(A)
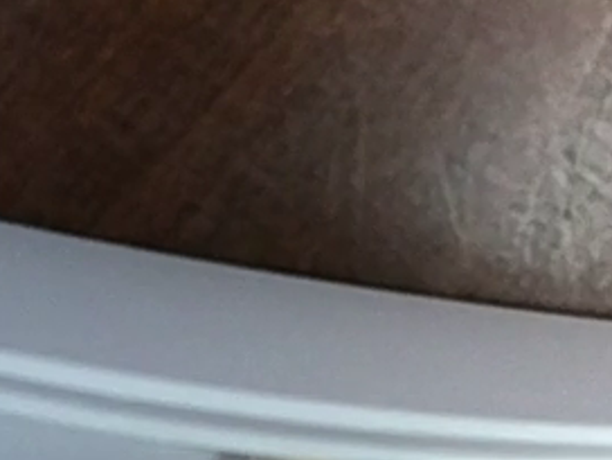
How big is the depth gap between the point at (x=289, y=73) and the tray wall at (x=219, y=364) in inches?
1.2 inches

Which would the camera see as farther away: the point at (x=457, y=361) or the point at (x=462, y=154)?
The point at (x=462, y=154)

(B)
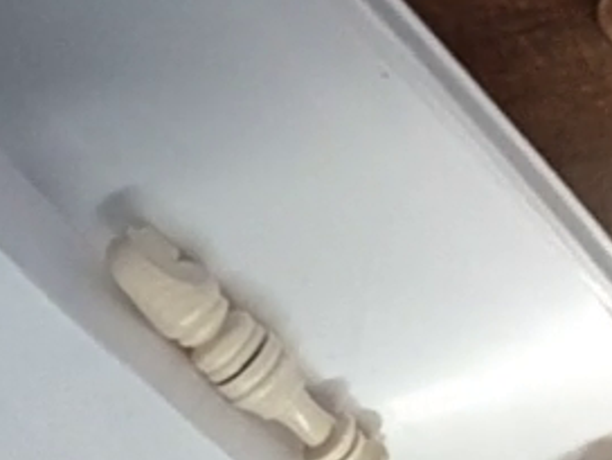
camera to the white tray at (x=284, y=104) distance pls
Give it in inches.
6.4 inches

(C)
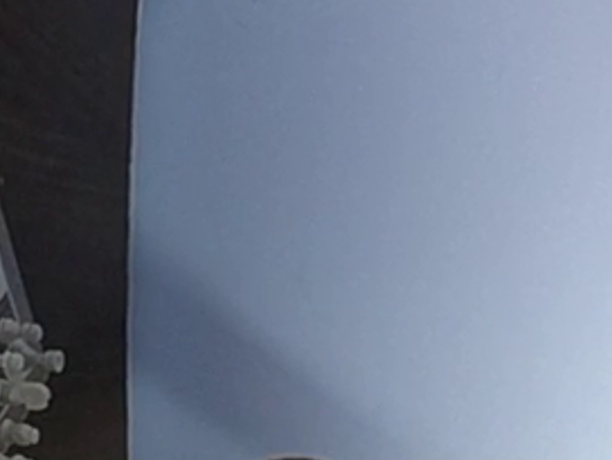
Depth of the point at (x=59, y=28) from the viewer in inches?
22.5 inches

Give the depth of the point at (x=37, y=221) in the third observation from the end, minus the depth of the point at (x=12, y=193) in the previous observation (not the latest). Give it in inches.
-2.5 inches

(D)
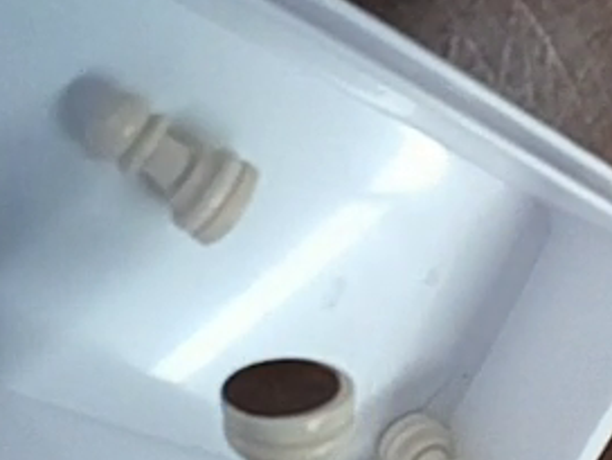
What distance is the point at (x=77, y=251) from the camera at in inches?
5.0 inches

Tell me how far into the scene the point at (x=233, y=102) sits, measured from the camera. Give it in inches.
5.1 inches

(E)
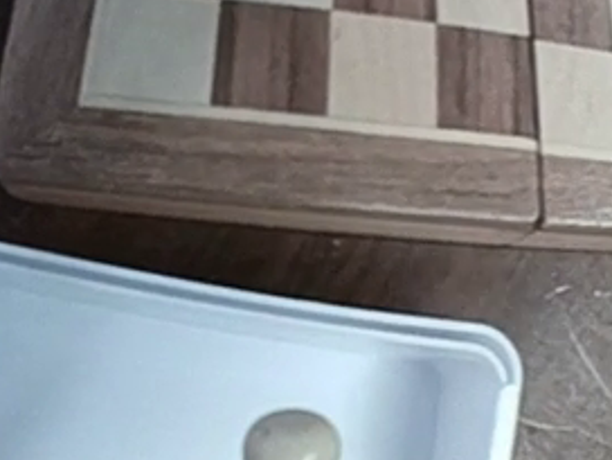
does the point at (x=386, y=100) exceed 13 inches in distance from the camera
No

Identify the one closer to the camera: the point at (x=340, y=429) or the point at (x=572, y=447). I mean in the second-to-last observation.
The point at (x=340, y=429)

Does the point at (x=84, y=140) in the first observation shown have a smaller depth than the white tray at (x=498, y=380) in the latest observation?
Yes

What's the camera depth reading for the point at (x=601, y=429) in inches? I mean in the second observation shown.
7.3 inches

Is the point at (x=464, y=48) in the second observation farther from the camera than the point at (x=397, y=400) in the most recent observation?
No

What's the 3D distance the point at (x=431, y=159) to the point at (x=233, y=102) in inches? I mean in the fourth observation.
1.7 inches

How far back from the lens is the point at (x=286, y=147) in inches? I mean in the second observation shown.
6.5 inches

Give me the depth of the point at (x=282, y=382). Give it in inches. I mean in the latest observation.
7.8 inches

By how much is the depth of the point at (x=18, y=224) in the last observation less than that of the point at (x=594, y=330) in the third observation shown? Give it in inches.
20.7 inches

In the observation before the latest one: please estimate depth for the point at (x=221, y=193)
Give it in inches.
5.0 inches

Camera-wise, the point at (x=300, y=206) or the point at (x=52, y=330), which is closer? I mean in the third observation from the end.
The point at (x=52, y=330)

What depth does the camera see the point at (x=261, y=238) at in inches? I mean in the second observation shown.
6.7 inches

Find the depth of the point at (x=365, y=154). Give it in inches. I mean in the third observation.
30.3 inches

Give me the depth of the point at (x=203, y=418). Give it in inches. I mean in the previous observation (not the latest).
5.8 inches

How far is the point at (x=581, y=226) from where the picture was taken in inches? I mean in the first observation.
4.0 inches

